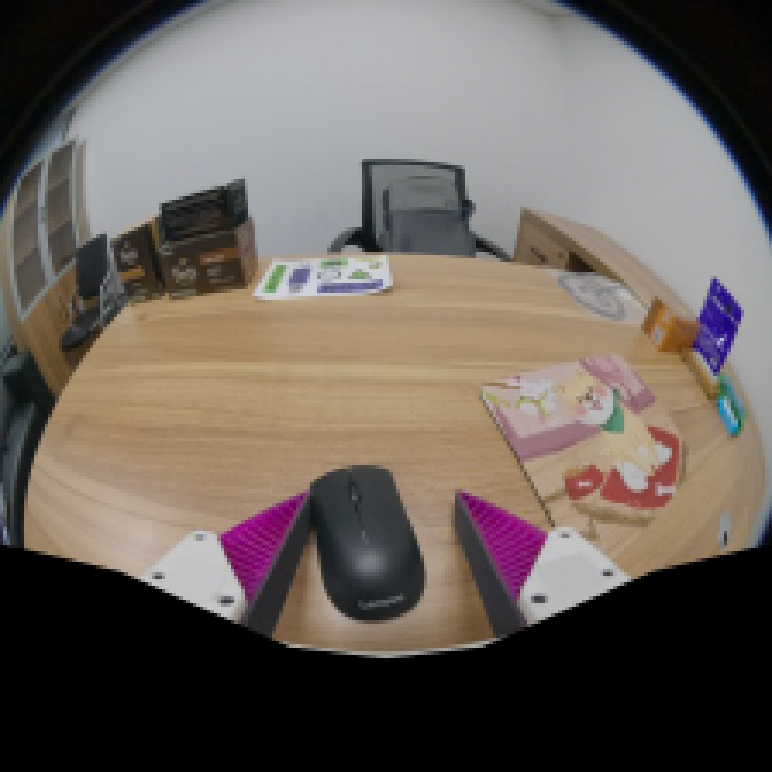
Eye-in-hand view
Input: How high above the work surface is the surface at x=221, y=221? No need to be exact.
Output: 11 centimeters
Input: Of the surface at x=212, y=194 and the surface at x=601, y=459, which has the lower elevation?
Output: the surface at x=601, y=459
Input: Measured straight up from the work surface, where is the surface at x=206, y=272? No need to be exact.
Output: 4 centimeters
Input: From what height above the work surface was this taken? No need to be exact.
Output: 20 centimeters
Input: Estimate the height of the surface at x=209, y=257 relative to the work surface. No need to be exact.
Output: 6 centimeters
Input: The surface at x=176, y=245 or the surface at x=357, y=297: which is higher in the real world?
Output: the surface at x=176, y=245
